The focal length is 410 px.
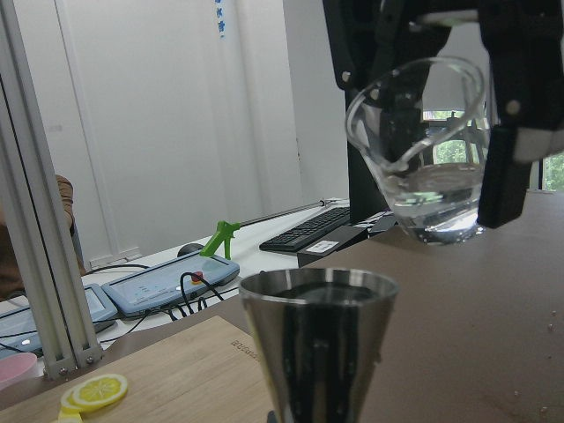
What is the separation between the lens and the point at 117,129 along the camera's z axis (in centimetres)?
242.5

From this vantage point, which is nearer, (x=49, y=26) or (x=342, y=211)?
(x=342, y=211)

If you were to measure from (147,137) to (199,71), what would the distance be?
574 mm

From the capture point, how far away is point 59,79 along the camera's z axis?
2210 millimetres

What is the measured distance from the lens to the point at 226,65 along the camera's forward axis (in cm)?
248.9

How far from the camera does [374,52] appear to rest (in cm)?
18.2

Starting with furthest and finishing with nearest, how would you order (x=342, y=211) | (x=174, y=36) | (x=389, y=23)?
1. (x=174, y=36)
2. (x=342, y=211)
3. (x=389, y=23)

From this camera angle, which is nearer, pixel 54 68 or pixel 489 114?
pixel 489 114

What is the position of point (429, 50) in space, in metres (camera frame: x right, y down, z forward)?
(0.061, -0.068, 0.170)

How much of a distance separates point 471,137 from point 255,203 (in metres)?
2.625

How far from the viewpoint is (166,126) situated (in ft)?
8.553

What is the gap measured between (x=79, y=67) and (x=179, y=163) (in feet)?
2.569

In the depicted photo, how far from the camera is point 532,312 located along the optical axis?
0.554m

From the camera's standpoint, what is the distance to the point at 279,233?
1.383 metres

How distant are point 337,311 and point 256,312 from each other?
0.026 m

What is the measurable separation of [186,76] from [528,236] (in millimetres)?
2336

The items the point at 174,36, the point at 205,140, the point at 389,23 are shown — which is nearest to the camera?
the point at 389,23

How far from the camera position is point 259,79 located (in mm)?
2485

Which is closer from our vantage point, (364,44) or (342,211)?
(364,44)

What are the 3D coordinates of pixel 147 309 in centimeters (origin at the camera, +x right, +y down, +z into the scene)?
(-29.3, 20.9, 89.2)

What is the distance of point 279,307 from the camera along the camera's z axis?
0.119 m

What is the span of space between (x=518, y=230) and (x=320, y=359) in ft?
2.926

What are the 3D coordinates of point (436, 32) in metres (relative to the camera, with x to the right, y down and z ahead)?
(0.062, -0.073, 0.163)
